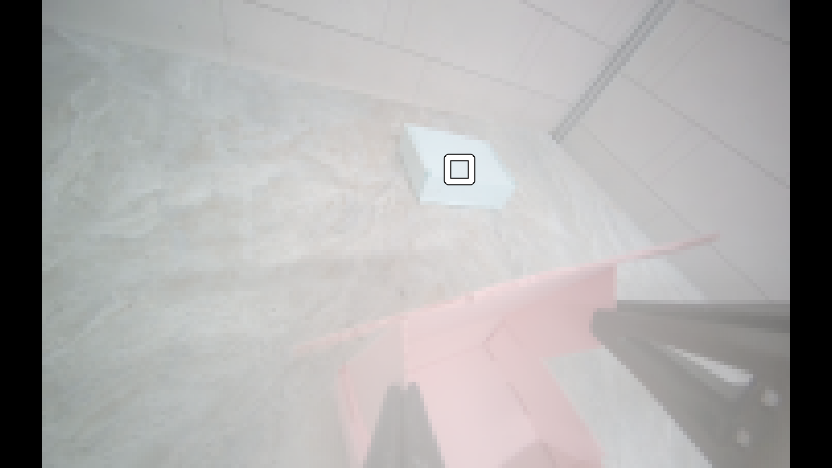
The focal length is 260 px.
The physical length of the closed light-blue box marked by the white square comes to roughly 17.2 centimeters.
